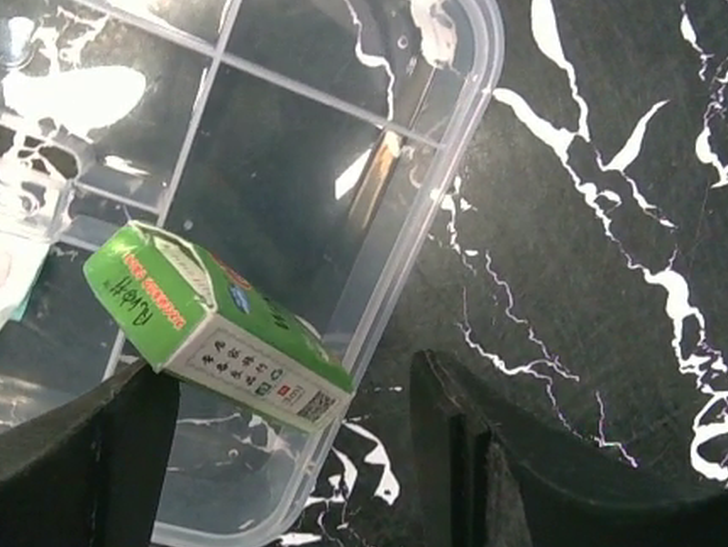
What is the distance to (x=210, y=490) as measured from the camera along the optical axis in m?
0.20

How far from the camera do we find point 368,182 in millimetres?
174

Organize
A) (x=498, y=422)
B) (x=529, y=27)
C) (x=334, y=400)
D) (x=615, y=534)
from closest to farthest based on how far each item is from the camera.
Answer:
1. (x=615, y=534)
2. (x=498, y=422)
3. (x=334, y=400)
4. (x=529, y=27)

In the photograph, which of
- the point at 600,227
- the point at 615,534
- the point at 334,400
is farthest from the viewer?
the point at 600,227

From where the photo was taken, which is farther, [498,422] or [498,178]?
[498,178]

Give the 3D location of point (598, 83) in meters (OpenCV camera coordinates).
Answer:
(0.061, -0.050, 0.179)

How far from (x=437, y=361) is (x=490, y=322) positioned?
65 mm

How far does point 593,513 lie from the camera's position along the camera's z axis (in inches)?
2.10

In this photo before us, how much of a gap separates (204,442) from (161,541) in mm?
29

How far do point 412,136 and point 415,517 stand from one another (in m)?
0.12

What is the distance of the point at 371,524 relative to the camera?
0.21 m

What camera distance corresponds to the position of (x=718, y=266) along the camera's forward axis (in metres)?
0.20

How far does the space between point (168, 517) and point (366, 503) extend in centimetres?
6.1

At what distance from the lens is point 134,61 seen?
0.15 metres

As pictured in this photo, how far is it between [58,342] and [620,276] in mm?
159

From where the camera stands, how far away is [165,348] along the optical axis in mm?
114

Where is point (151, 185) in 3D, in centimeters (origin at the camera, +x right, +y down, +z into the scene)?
(-5.3, -2.2, 16.4)

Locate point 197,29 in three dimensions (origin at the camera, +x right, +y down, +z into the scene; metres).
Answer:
(-0.039, -0.057, 0.155)

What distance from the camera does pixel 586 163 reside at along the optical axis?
18.5cm

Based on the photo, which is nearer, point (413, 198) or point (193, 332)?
point (193, 332)

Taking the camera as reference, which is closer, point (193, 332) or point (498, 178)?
point (193, 332)

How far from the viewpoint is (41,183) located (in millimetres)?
158

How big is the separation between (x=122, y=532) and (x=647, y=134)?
0.535 ft
